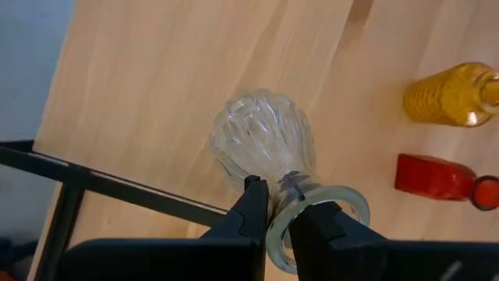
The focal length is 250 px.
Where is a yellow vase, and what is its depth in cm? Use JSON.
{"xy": [451, 98], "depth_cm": 27.4}
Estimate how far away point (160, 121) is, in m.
0.190
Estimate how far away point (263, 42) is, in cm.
19.2
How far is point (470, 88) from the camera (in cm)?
26.0
